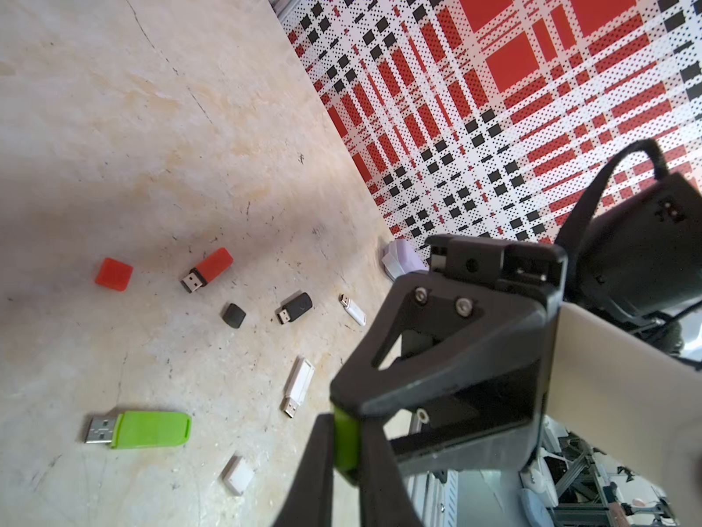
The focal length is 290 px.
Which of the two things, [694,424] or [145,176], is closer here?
[694,424]

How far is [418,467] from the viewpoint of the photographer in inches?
4.02

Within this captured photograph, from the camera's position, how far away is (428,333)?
0.453 ft

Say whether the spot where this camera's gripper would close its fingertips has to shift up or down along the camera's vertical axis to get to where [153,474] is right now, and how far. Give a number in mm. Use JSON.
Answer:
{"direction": "down", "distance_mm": 73}

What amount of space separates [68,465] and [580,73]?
31.36 inches

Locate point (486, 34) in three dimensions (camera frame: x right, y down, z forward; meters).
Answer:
(0.254, -0.402, 0.556)

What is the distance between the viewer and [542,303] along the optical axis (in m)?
0.118

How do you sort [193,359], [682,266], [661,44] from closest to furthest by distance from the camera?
[682,266], [193,359], [661,44]

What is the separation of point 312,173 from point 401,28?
0.368 meters

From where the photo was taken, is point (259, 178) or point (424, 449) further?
point (259, 178)

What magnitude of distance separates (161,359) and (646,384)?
0.258 metres

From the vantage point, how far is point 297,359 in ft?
1.020

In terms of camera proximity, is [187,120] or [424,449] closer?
[424,449]

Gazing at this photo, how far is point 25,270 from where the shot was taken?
165 millimetres

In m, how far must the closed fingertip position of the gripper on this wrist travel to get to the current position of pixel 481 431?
0.054

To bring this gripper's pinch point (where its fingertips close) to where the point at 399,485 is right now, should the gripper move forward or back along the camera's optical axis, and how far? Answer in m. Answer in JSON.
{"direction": "back", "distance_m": 0.030}

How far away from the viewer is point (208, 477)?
206 mm

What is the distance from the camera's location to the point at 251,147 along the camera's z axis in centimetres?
37.1

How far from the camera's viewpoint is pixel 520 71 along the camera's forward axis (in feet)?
1.837

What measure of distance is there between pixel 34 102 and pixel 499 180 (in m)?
0.696

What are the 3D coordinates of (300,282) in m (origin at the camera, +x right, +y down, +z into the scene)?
(-0.061, 0.021, 0.357)

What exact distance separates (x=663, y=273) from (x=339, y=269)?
336mm

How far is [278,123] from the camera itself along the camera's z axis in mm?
442

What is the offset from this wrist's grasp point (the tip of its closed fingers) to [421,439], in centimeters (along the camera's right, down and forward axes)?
(2.7, 1.0, 1.2)

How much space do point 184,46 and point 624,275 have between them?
449 mm

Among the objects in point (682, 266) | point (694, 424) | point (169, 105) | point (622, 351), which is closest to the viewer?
point (694, 424)

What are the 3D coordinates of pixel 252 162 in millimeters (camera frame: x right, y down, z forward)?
(-123, -118, 362)
